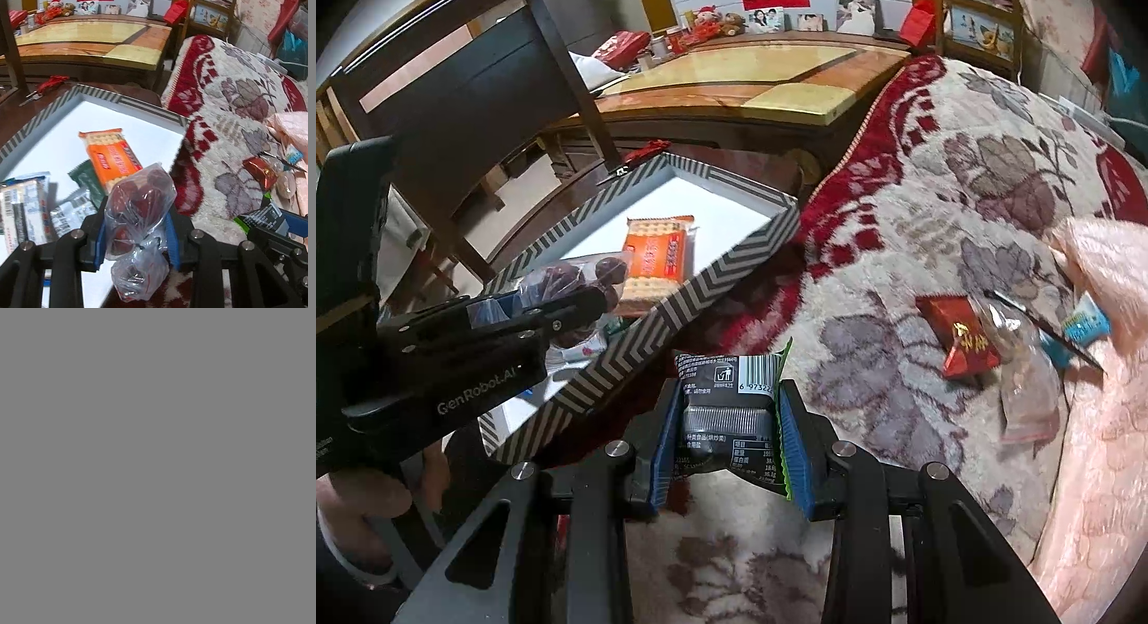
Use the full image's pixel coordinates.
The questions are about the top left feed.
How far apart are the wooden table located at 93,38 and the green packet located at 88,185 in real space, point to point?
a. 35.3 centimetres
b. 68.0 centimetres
b. 68.0 centimetres
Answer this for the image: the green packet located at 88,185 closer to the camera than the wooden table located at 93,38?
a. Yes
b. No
a. Yes
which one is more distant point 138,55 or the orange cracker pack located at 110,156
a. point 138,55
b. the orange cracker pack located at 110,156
a. point 138,55
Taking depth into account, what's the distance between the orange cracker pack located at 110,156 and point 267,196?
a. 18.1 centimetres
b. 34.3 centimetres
a. 18.1 centimetres
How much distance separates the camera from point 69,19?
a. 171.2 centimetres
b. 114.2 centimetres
b. 114.2 centimetres
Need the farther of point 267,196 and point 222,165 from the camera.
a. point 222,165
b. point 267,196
a. point 222,165
